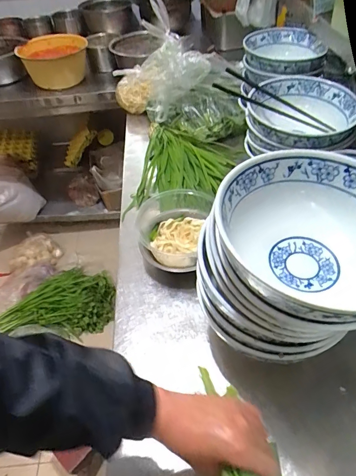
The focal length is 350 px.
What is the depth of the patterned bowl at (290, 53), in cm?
77.7
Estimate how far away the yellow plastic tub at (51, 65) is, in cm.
136.2
